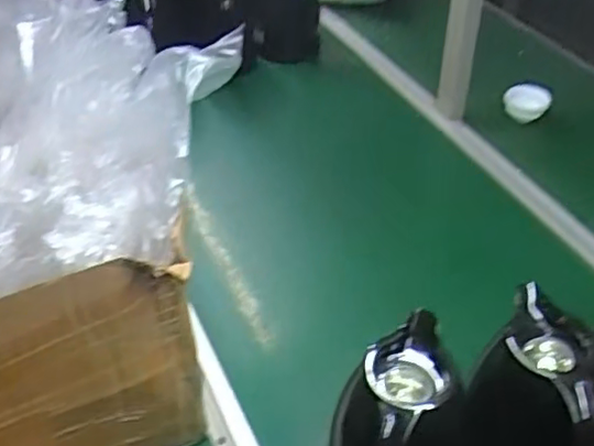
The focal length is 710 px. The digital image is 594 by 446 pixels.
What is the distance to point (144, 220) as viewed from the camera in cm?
57.0

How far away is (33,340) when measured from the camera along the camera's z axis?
0.548 m

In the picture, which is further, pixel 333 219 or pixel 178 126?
pixel 333 219

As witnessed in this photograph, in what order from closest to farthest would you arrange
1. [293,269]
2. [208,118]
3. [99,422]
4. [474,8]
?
[99,422], [474,8], [208,118], [293,269]

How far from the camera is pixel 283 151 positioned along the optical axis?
4.116 feet

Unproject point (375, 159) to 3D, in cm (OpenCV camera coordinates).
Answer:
(14.1, -11.4, 126.1)

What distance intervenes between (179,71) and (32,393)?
0.945 ft

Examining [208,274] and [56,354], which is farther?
[208,274]

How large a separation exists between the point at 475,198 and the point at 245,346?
0.431m

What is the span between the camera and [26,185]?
0.579 m

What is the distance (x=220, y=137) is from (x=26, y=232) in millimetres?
634

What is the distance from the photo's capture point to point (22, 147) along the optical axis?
1.928ft

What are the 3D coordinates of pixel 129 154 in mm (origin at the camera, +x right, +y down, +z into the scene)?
(-142, -58, 598)

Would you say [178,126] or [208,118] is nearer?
[178,126]

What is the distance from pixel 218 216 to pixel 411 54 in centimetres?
52.1

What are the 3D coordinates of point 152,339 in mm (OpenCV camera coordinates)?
(-126, 102, 620)

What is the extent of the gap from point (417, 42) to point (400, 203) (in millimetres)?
353

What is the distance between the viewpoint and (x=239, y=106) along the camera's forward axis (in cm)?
121.3

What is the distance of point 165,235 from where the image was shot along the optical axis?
1.888 ft

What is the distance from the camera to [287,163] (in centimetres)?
126.2

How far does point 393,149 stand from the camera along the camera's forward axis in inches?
49.20

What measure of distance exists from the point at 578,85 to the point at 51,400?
0.886 metres

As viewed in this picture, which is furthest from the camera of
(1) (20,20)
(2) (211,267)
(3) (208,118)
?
(3) (208,118)
